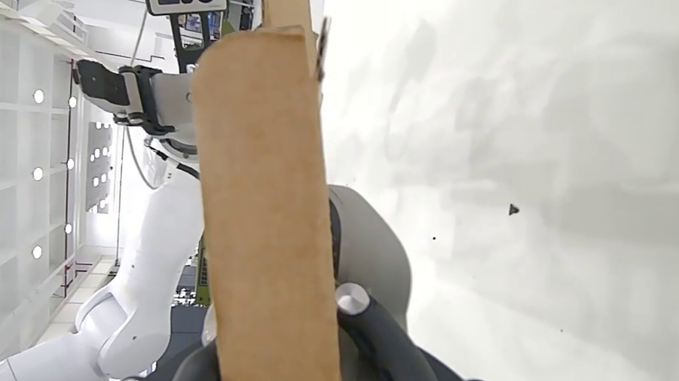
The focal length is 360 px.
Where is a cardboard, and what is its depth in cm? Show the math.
Pixel: (256, 86)
Edge pixels: (200, 164), (322, 154)
Apparent size = sqrt((322 - 200)^2 + (164 - 154)^2) = 122 px
Real size ≈ 2.5 cm
Distance = focal length * real size / apparent size = 360 * 2.5 / 122 = 7.4 cm
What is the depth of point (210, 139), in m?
0.072
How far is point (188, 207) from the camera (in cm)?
38.3
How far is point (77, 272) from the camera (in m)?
6.416
